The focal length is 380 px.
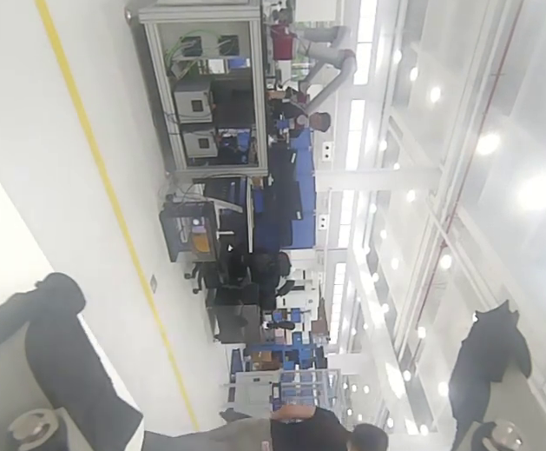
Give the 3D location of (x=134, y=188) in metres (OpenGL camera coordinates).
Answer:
(-0.945, 0.213, -2.800)

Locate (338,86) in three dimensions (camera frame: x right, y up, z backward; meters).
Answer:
(0.565, 1.104, -3.559)

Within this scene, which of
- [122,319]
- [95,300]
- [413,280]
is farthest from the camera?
[413,280]

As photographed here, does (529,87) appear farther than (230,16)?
Yes

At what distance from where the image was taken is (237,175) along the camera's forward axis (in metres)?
3.586

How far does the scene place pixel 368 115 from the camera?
699.8cm

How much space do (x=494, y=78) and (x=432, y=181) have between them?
1.654m

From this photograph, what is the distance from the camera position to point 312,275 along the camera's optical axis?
5.199 meters

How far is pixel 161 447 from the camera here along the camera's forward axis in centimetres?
249.5

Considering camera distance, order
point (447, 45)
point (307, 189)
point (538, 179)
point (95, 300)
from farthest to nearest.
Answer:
1. point (447, 45)
2. point (538, 179)
3. point (307, 189)
4. point (95, 300)

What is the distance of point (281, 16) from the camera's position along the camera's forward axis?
4.140 metres

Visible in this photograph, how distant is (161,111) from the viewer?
139.43 inches

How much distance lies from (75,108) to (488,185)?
17.549 ft

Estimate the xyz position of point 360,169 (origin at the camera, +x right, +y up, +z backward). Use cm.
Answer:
(147.2, 82.7, -671.9)

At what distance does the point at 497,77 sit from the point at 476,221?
188.4 cm

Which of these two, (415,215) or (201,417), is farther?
(415,215)

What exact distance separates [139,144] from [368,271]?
5065 millimetres

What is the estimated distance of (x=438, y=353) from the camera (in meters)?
6.601

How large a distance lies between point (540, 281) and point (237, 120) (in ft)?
13.859

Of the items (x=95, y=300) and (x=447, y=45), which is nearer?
(x=95, y=300)

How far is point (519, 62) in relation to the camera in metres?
5.112

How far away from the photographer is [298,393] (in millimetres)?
6084

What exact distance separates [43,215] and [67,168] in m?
0.330
